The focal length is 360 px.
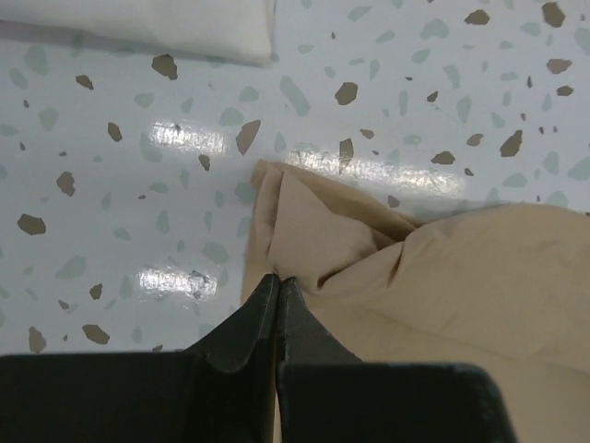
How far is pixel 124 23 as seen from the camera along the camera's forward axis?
0.214 m

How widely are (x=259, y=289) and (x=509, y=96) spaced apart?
0.871 feet

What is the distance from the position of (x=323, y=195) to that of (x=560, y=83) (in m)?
0.212

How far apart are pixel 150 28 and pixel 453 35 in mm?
214

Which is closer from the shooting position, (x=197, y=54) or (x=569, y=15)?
(x=197, y=54)

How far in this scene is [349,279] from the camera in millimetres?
214

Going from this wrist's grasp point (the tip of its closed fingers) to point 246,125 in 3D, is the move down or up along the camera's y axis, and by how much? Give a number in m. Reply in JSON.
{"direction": "up", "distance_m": 0.097}

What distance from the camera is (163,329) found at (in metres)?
0.274

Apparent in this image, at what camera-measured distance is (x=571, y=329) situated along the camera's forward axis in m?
0.296

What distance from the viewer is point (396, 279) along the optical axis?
23.9 cm

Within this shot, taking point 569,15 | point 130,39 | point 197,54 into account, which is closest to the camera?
point 130,39

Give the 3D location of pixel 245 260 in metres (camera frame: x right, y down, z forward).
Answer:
(-0.042, 0.027, 0.274)

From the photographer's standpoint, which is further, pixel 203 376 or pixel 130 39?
pixel 130 39

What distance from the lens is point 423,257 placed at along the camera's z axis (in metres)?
0.244

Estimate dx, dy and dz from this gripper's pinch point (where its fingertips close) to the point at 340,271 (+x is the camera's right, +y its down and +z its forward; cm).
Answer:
(3.2, 0.4, 6.7)

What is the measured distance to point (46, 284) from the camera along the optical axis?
260 millimetres

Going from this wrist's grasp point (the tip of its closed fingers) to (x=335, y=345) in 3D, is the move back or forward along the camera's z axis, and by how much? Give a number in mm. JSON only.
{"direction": "back", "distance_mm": 68}

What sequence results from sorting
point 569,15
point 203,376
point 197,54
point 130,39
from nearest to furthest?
point 203,376 < point 130,39 < point 197,54 < point 569,15

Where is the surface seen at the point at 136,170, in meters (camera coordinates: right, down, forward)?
(-0.118, -0.039, 0.257)

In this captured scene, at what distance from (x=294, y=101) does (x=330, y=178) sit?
6.2 cm

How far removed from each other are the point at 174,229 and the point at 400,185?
0.174 m

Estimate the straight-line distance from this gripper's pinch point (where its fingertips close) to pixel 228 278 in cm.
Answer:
13.5

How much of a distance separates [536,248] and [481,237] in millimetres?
53

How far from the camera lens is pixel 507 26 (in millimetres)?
272

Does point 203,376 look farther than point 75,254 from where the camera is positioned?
No

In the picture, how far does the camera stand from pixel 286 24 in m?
0.255

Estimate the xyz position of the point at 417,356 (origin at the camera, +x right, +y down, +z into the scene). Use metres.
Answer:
(0.094, 0.107, 0.291)
